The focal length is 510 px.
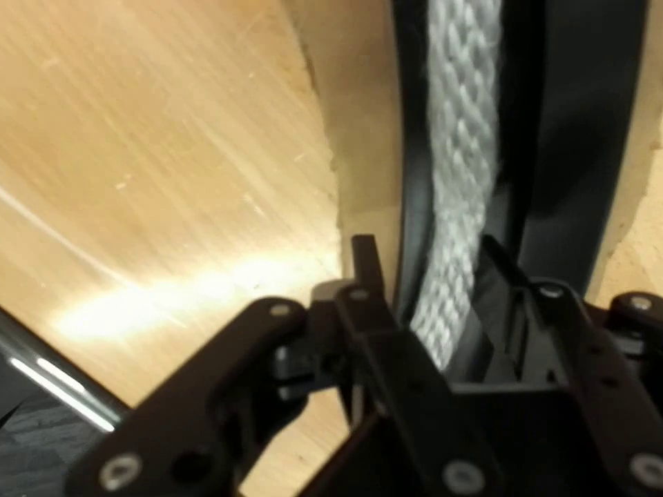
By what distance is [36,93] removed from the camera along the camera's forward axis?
0.722 ft

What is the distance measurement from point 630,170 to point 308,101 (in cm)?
12.4

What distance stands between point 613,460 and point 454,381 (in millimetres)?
132

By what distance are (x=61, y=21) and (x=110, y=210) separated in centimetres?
8.3

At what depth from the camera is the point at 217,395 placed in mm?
91

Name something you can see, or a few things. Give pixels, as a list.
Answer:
- rope (464, 117)

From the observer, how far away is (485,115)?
0.456ft

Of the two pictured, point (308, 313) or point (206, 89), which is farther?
point (206, 89)

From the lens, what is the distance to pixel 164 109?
22.0 centimetres

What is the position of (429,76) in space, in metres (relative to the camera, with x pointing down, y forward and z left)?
(-0.048, 0.141, -0.027)

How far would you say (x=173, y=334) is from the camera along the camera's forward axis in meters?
0.283

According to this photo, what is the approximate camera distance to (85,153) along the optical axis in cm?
23.2

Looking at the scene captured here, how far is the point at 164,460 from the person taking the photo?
0.078m

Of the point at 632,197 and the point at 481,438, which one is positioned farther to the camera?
the point at 632,197

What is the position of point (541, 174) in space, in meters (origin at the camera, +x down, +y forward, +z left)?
(-0.022, 0.147, -0.062)

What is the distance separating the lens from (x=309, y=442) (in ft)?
1.047

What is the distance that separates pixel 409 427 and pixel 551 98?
0.103 m

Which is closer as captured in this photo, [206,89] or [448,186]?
[448,186]
